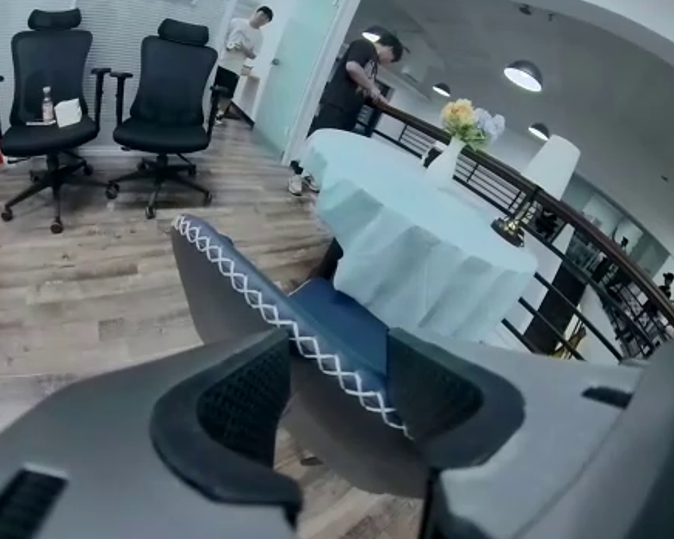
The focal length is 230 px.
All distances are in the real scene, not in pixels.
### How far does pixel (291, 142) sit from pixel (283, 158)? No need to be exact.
0.2 metres

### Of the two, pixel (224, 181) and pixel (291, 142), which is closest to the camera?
pixel (224, 181)

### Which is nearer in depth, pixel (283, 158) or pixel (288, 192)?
pixel (288, 192)

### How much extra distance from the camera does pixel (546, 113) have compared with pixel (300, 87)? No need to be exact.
1.3 metres

